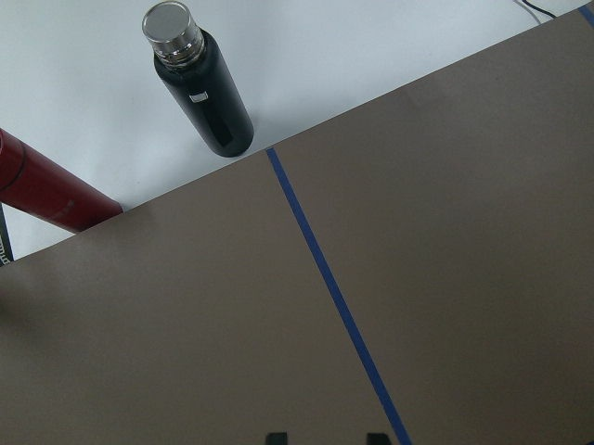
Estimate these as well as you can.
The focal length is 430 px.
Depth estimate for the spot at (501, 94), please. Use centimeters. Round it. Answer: 48 centimeters
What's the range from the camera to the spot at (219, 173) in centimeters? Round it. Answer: 49 centimeters
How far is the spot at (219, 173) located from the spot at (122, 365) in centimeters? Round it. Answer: 23 centimeters
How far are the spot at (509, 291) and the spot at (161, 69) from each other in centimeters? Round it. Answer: 41 centimeters
